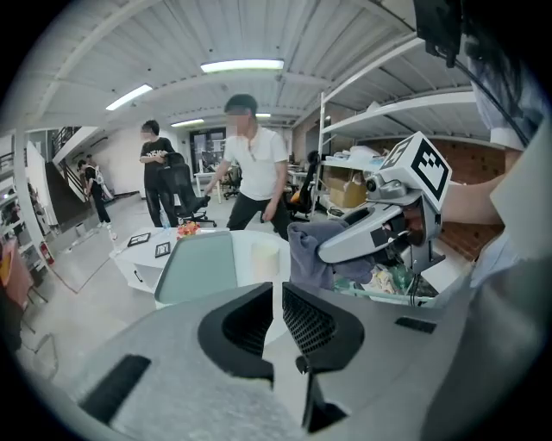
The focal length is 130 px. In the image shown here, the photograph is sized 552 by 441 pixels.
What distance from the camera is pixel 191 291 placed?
11.69 inches

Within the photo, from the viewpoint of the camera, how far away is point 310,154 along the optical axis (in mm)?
1560

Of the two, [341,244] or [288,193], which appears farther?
[288,193]

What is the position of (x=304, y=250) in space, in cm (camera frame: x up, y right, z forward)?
(-3.5, 3.3, 14.6)

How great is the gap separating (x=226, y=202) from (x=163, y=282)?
2928mm

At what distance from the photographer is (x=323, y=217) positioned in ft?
7.390

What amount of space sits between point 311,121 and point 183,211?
4.158 metres

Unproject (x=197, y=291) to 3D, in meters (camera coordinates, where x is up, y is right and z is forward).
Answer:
(-0.198, -0.214, 0.301)

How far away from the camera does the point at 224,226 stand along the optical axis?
2.013m

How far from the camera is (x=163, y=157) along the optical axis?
115.0 centimetres

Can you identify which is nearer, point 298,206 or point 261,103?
point 298,206

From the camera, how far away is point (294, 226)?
16.1cm

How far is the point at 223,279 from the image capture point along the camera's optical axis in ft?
1.143

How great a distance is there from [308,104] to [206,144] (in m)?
4.127

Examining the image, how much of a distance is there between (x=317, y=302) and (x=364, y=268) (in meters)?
0.114

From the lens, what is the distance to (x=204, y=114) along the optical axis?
3.460 m

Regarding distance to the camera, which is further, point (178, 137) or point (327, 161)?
point (178, 137)
